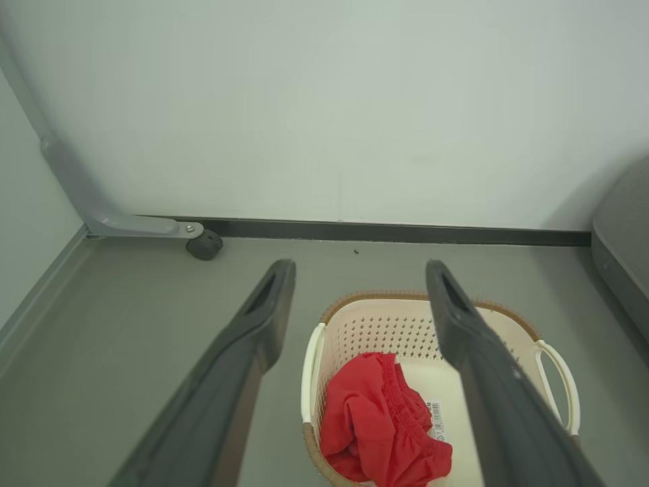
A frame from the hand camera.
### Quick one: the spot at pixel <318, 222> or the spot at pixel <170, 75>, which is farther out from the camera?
the spot at pixel <318, 222>

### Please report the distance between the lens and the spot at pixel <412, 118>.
21.0 inches

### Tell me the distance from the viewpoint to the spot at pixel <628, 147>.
21.3 inches

